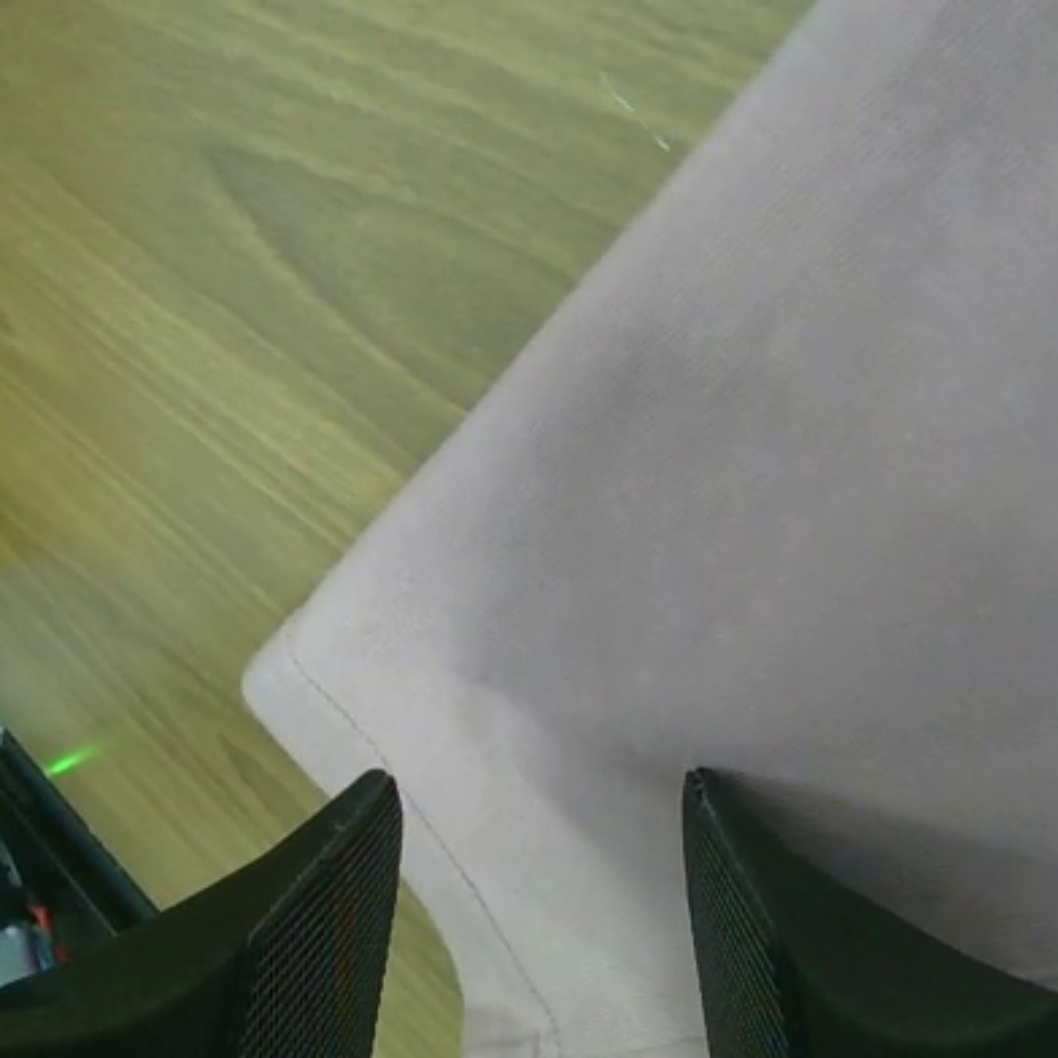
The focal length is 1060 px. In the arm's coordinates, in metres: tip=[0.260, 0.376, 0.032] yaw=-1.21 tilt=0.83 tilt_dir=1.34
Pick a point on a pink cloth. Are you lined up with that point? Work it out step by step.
Pink cloth: pixel (959, 484)
Where the gripper would land, going straight down: (601, 754)
Gap right in the picture ≈ 0.048 m
Gap up in the picture ≈ 0.051 m
Picture right, in the arm's axes = (cos(yaw), sin(yaw)) = (cos(-1.21), sin(-1.21)) = (0.353, -0.936)
Picture up, in the arm's axes = (-sin(yaw), cos(yaw)) = (0.936, 0.353)
Move = gap right · picture right + gap up · picture up = 0.048 · (0.353, -0.936) + 0.051 · (0.936, 0.353) = (0.065, -0.027) m
New position = tip + move = (0.260, 0.376) + (0.065, -0.027) = (0.325, 0.349) m
Distance to move = √(0.065² + (-0.027)²) = 0.070 m
Lined up (within 0.02 m)? 0.070 ≥ 0.02, so no
